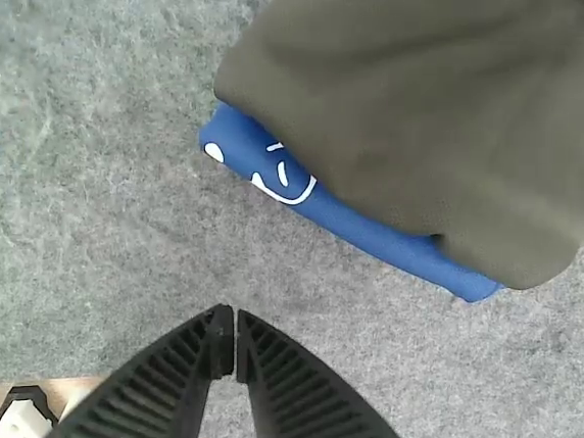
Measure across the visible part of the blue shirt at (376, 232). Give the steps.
Physical span ≈ 14.3 cm
Endpoints: (207, 122), (479, 300)
Apparent span = sqrt((479 - 207)^2 + (300 - 122)^2) = 325 px
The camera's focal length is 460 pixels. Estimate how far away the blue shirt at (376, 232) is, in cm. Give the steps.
Distance = focal length * physical span / apparent span = 460 * 14.3 / 325 = 20.2 cm
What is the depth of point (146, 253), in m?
0.242
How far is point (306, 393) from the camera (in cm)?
9.9
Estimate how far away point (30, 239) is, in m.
0.233
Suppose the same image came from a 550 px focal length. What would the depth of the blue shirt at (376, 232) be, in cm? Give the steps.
Distance = focal length * physical span / apparent span = 550 * 14.3 / 325 = 24.2 cm
